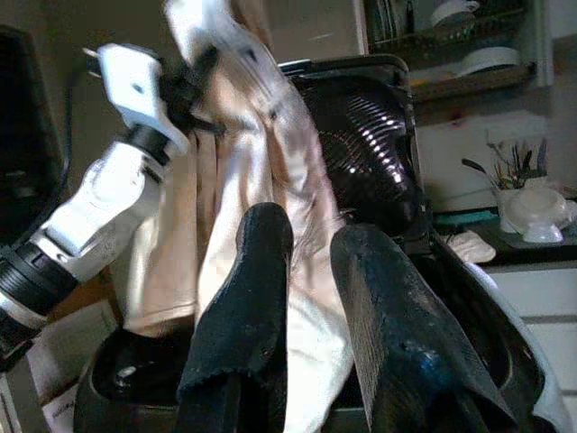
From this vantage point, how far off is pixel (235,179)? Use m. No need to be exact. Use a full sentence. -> From where the picture was taken, pixel (235,179) is about 0.38 m away.
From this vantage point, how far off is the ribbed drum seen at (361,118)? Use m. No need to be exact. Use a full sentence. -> From where the picture was taken, the ribbed drum seen at (361,118) is about 0.73 m away.
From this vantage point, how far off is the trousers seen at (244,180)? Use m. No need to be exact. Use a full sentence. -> From where the picture was taken, the trousers seen at (244,180) is about 0.38 m away.
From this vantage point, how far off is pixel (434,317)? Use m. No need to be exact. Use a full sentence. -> From where the picture was taken, pixel (434,317) is about 0.06 m away.
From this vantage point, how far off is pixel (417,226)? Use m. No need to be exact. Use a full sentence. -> From where the picture was taken, pixel (417,226) is about 0.68 m away.
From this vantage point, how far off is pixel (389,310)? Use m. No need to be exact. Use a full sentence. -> From where the picture was taken, pixel (389,310) is about 0.06 m away.
